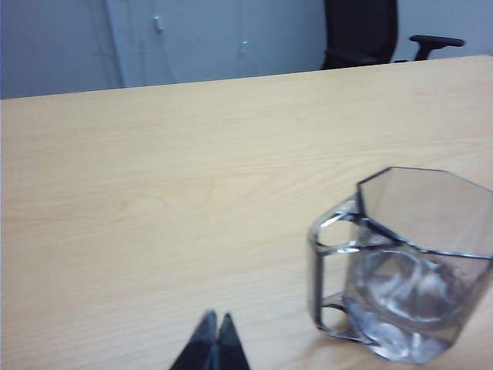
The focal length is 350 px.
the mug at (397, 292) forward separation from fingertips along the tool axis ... 6.9 cm
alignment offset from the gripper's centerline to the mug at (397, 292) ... right 8.4 cm and down 5.7 cm
